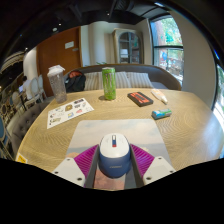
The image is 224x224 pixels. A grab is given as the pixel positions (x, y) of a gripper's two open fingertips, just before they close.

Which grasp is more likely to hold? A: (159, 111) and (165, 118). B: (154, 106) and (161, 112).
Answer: A

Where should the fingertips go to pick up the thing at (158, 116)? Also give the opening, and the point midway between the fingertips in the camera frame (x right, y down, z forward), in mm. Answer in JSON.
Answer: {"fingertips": [[149, 110], [158, 122]], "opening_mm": 78, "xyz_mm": [154, 16, 297]}

